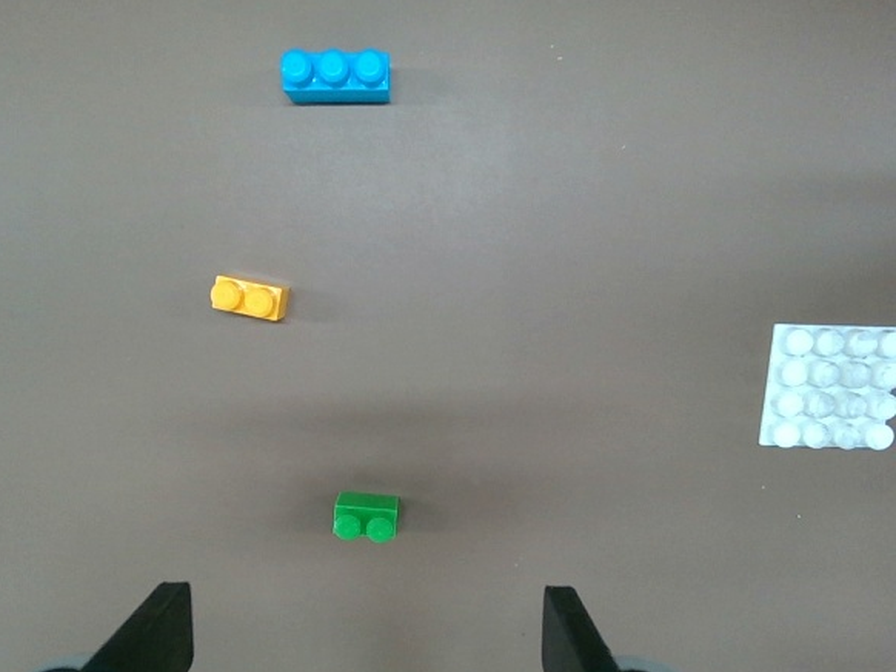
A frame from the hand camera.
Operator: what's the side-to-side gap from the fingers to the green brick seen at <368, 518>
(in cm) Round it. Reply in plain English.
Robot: The TCP must translate sideways to align with the green brick seen at <368, 518>, by 3cm left.
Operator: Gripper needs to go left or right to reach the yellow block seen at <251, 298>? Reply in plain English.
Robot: In this image, the yellow block seen at <251, 298> sits on the gripper's left.
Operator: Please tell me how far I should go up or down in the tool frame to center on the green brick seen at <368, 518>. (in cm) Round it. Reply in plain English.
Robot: The up/down offset of the green brick seen at <368, 518> from the tool axis, in the tool frame, is 12cm down.
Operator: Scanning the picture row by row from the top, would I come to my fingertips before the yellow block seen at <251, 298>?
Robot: No.
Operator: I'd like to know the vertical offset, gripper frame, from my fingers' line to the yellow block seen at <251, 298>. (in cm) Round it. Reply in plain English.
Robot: The tool-frame vertical offset from the gripper line to the yellow block seen at <251, 298> comes out to 10cm up.
